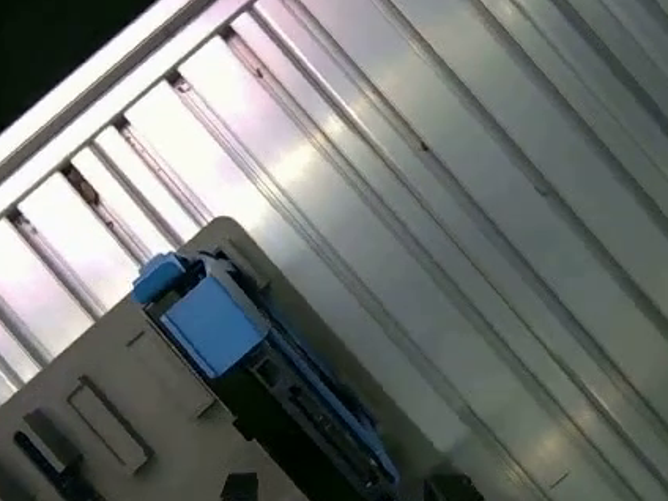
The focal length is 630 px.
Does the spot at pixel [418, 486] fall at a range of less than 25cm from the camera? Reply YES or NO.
NO
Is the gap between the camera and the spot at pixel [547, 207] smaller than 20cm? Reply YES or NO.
NO
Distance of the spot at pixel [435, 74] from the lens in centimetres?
36.7
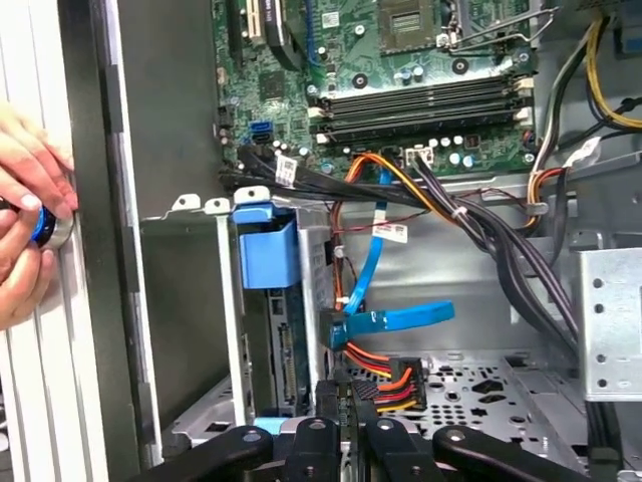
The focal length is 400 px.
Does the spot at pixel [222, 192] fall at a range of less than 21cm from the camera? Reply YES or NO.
NO
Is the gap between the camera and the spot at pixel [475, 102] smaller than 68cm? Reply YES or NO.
YES
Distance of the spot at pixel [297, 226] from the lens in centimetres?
20.0
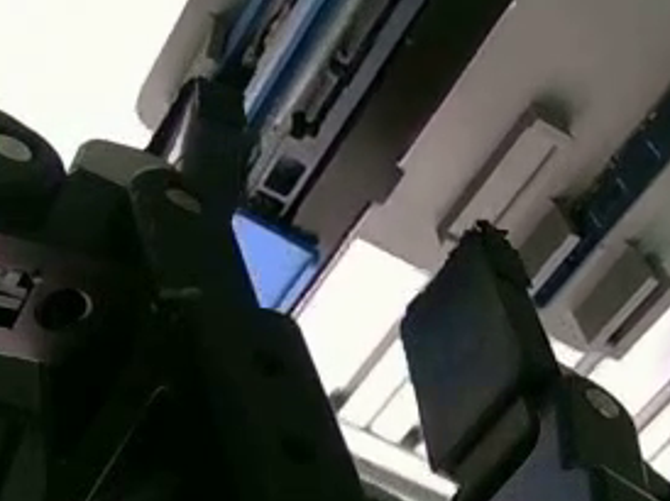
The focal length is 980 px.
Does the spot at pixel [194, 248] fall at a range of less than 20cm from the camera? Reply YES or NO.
YES
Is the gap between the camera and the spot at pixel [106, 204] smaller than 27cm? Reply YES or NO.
YES
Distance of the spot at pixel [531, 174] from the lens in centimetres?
34.5
